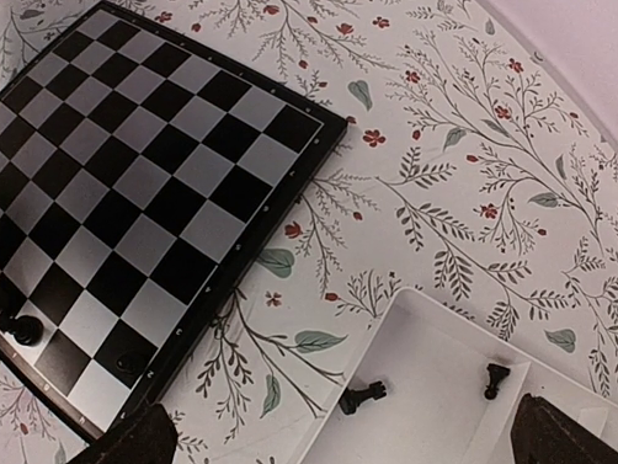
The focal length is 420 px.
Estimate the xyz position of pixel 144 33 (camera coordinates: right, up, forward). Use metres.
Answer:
(-0.147, 0.172, 0.322)

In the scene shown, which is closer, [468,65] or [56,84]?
[56,84]

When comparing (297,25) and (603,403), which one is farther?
(297,25)

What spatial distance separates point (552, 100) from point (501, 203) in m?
0.152

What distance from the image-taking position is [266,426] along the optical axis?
0.787ft

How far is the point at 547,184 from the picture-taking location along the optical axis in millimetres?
321

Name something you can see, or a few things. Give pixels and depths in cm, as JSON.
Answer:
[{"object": "white tray", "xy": [432, 453], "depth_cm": 23.7}]

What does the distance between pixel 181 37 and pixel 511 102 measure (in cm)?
30.6

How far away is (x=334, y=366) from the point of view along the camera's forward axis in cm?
25.7

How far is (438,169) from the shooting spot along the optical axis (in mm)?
315

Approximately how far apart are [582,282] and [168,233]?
1.042 feet

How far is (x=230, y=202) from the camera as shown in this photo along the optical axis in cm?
27.3

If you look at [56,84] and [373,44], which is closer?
[56,84]

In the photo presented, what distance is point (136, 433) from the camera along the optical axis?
0.085m

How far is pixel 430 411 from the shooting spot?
0.247 meters

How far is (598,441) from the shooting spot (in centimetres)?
6.4

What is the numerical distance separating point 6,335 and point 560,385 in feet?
1.232

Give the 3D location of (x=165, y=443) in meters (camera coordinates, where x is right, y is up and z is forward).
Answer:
(-0.040, -0.058, 0.101)
